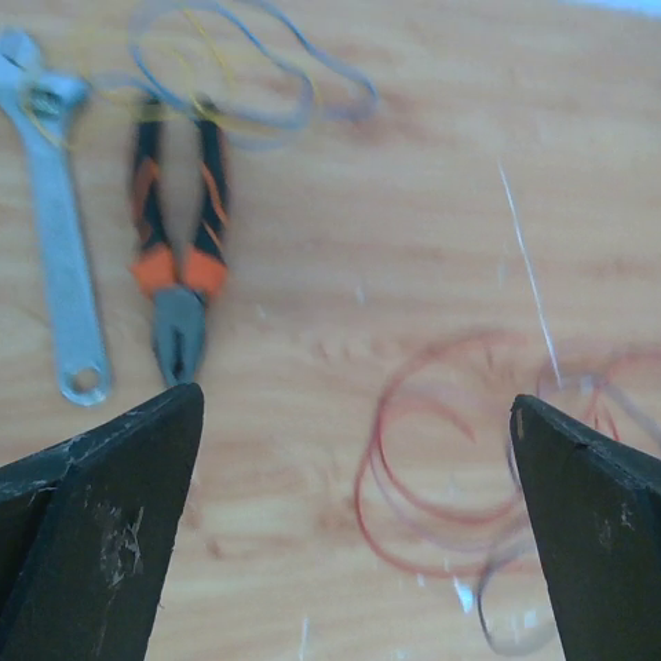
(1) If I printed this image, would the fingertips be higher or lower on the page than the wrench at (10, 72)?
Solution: In the image, the fingertips appear lower than the wrench at (10, 72).
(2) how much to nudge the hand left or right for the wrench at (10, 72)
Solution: The sideways correction needed to align the end effector with the wrench is 22cm left.
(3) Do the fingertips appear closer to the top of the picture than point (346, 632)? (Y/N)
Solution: Y.
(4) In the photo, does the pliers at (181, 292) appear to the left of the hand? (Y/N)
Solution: Y
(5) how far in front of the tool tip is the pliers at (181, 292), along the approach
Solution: The gripper's remaining advance to be level with the pliers at (181, 292) is 14cm.
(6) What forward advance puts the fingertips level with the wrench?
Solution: In the gripper's forward direction, the gap from the tips to the wrench measures 25cm.
